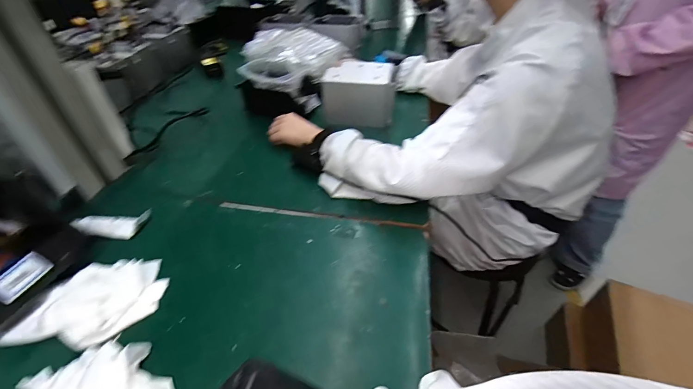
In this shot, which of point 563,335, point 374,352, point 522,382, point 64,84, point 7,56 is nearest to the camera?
point 522,382

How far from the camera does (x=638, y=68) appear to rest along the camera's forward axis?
770 millimetres

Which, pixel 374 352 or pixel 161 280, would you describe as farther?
pixel 161 280

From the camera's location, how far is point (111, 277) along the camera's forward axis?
425mm

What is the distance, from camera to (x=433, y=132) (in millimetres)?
507

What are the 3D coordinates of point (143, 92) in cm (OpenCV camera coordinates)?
(-52.1, -26.3, 81.8)

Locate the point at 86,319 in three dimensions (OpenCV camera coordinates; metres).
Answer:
(-0.309, 0.148, 0.380)

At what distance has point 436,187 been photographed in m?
0.491

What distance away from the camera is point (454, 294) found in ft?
3.618

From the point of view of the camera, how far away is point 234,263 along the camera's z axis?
46.2 centimetres

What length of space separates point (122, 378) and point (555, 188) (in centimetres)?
65.9

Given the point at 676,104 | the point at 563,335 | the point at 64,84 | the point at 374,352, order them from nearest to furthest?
the point at 374,352, the point at 64,84, the point at 676,104, the point at 563,335

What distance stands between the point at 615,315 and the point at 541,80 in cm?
77.4

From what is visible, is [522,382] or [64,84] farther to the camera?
[64,84]

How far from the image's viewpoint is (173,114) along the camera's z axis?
75.5 centimetres

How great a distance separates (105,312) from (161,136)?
1.368ft

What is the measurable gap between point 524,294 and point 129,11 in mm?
1872

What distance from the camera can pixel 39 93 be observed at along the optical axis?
1.515 feet

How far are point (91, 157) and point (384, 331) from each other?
56.8cm

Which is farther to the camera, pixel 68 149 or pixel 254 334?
pixel 68 149

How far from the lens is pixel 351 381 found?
35.1 centimetres

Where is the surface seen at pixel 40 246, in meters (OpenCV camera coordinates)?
(-0.437, 0.075, 0.456)

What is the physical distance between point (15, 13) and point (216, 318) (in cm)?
47.9
